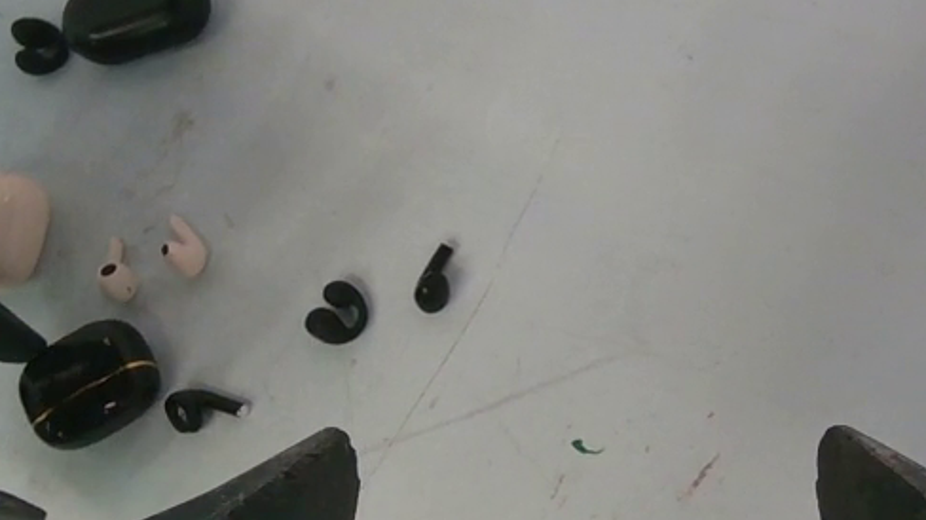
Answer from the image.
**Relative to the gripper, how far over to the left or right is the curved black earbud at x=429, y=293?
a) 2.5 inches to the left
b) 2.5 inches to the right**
a)

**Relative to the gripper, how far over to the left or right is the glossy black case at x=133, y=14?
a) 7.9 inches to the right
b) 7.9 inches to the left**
b)

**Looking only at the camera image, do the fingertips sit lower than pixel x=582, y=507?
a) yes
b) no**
b)

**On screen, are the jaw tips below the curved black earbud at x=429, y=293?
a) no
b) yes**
b)

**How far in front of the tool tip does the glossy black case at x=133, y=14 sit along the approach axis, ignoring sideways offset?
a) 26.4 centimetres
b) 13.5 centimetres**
a)

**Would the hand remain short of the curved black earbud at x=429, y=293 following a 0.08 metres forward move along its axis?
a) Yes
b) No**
a)

